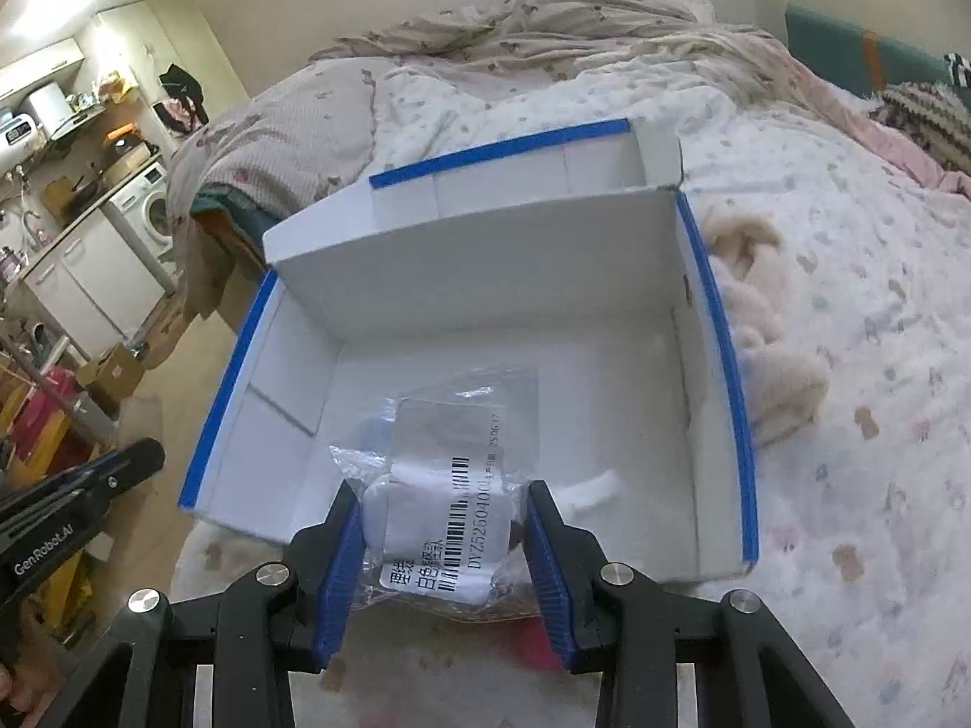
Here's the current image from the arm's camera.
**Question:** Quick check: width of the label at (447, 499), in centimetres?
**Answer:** 3.2 centimetres

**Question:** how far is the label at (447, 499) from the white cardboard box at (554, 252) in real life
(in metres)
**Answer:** 0.240 metres

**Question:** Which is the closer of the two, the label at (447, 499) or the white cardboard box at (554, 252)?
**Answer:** the label

